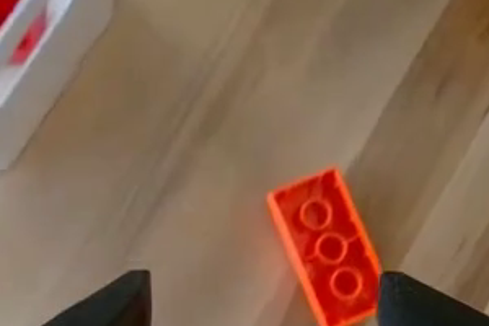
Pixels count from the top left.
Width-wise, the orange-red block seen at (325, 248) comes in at 3.4 cm.
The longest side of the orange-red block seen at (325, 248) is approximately 6.5 cm.
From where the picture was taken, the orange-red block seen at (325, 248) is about 22.6 cm away.
